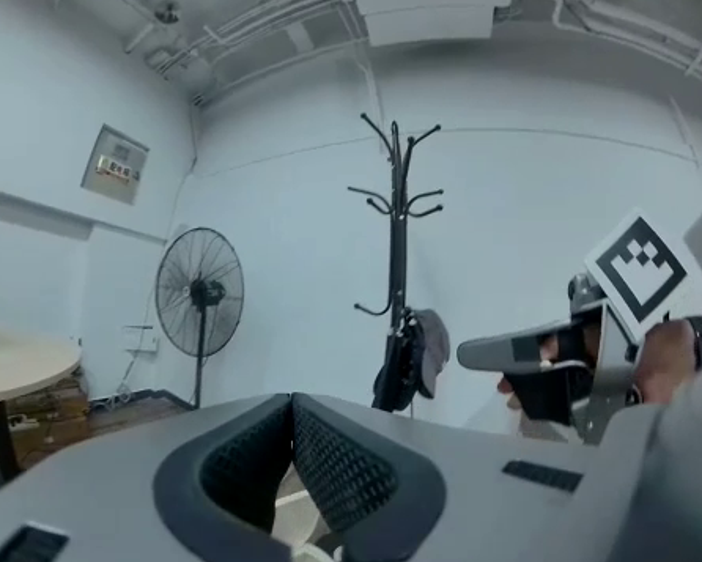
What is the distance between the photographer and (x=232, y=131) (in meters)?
2.031

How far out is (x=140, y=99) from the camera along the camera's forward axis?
139.7 centimetres

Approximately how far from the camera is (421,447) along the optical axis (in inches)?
2.74

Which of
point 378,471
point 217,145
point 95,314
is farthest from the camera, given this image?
point 217,145

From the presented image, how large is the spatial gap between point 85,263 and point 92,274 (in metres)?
0.108

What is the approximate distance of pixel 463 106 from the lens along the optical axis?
4.896 ft

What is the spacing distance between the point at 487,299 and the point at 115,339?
2.819m

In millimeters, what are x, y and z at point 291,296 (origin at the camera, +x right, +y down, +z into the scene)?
(-403, 111, 1620)

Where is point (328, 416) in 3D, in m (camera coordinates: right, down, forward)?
(-0.007, 0.053, 0.087)

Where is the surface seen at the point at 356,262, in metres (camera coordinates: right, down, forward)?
(0.037, -0.120, 1.538)

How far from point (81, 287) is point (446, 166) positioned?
2873 millimetres

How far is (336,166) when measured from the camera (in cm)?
167.1

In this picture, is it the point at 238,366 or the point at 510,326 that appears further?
the point at 238,366

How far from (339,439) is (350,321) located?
1433mm

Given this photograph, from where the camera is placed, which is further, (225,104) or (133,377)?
(225,104)

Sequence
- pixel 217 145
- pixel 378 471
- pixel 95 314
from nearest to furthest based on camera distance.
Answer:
pixel 378 471 → pixel 95 314 → pixel 217 145

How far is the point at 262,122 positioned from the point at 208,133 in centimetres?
80.9

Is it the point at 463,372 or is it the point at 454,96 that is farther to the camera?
the point at 454,96

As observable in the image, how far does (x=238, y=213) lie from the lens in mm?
1851

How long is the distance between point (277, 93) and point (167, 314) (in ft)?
7.471

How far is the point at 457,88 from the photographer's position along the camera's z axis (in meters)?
1.514

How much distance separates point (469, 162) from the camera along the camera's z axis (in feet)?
4.738

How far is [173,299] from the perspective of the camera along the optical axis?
131.9 centimetres
